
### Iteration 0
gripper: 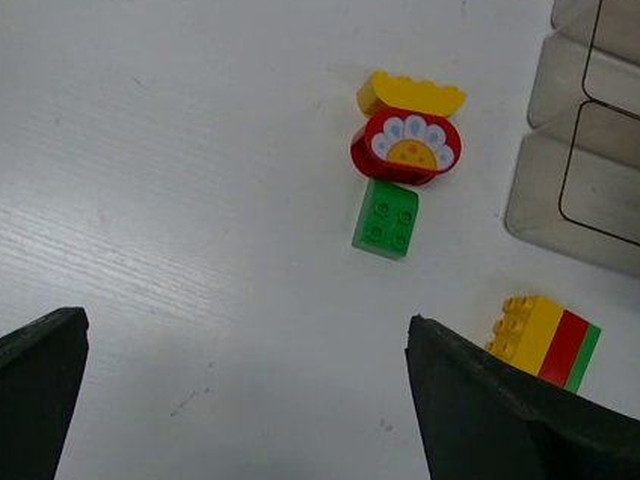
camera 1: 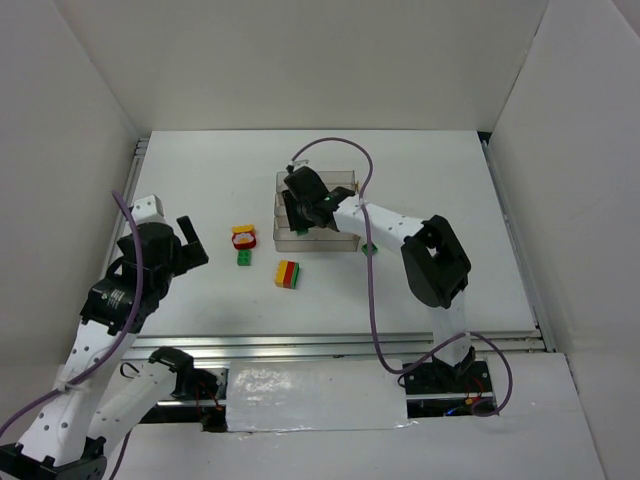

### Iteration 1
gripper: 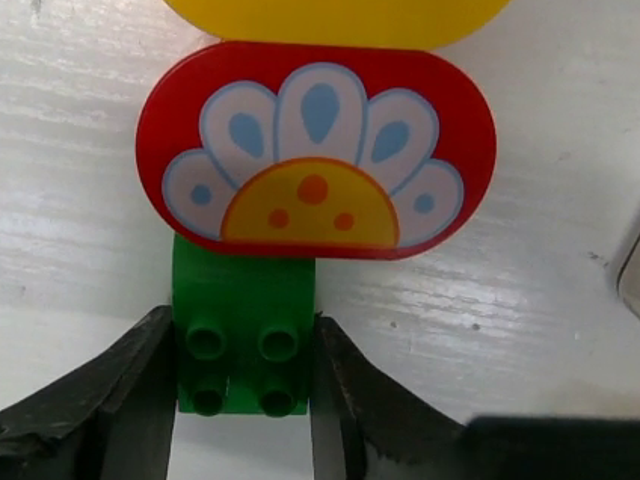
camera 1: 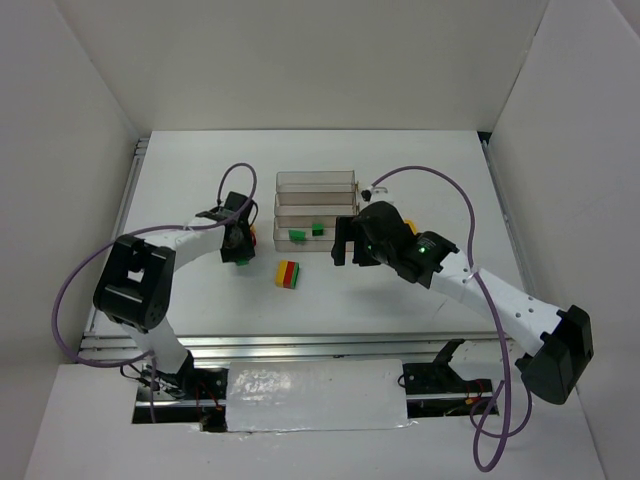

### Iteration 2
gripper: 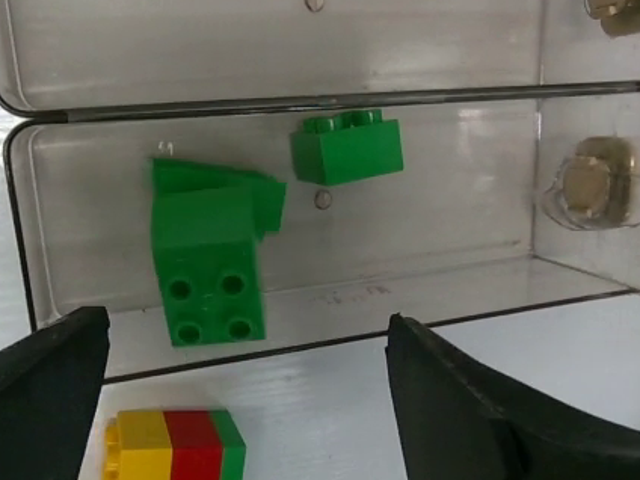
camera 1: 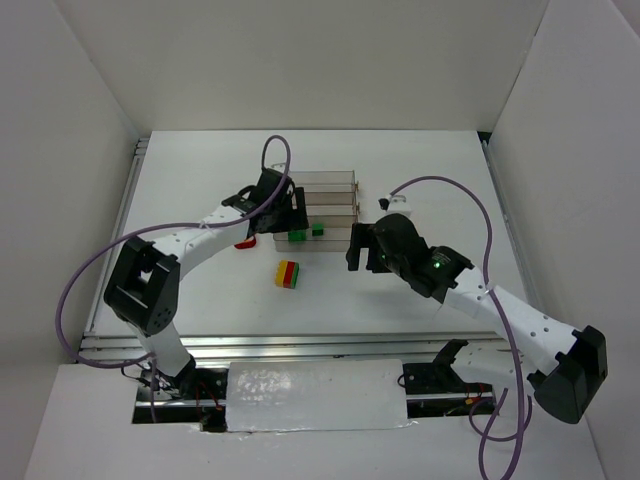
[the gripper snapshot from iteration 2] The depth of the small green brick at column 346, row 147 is 21.6cm.
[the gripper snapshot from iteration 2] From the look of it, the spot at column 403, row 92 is 25.7cm from the camera.
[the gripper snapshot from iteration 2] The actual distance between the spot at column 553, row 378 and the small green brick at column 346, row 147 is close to 18.6cm.
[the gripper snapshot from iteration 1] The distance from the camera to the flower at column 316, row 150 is 10.4cm.
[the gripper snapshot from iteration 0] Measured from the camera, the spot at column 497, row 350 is 39.1cm away.
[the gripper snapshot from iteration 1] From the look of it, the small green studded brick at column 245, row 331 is 13.3cm from the camera.
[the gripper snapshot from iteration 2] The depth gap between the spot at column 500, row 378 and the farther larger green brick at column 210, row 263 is 6.8cm.
